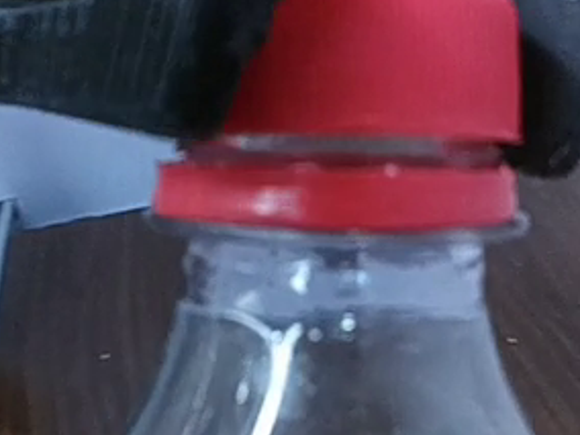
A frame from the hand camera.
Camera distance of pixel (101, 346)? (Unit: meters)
0.533 m.
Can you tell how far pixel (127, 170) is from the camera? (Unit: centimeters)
74.0 cm.
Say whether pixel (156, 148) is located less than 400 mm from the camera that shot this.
No.
